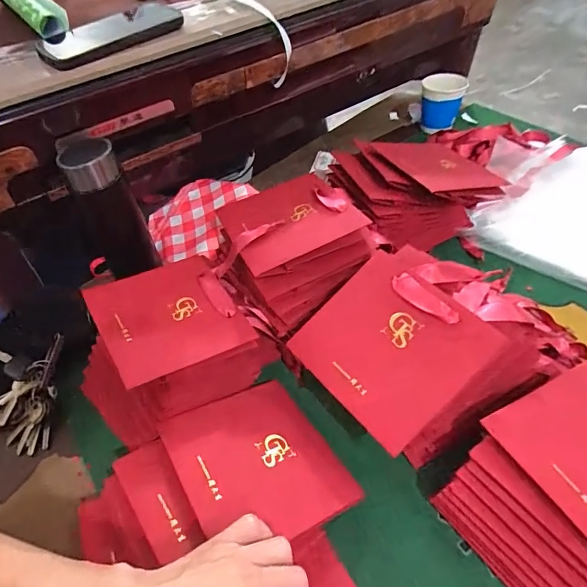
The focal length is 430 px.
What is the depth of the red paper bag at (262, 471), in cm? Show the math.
Edge pixels: (224, 398), (293, 540)
Physical size ≈ 14.3 cm
Apparent size = sqrt((293 - 224)^2 + (540 - 398)^2) = 158 px
Depth = focal length * physical size / apparent size = 430 * 14.3 / 158 = 38.9 cm
